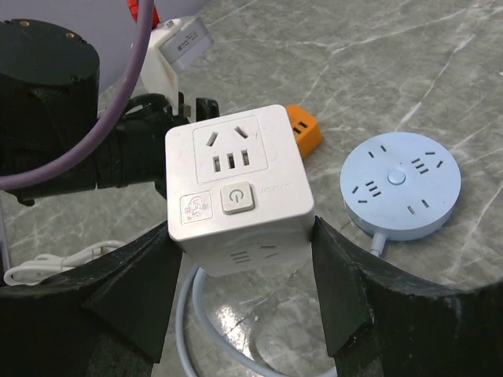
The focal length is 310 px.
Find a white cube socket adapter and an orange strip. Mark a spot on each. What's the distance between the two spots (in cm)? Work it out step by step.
White cube socket adapter: pixel (236, 177), depth ~ 12.9 cm
Orange strip: pixel (303, 129), depth ~ 33.7 cm
Gap across the image ~ 8.3 cm
Depth gap = 33.7 - 12.9 = 20.8 cm
Total distance = sqrt(gap across the image**2 + depth gap**2) = sqrt(8.3**2 + 20.8**2) = 22.4 cm
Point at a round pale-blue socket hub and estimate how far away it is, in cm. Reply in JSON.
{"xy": [401, 184], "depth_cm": 27.3}
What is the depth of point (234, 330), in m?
0.295
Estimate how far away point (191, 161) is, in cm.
13.6
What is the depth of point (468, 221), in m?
0.267
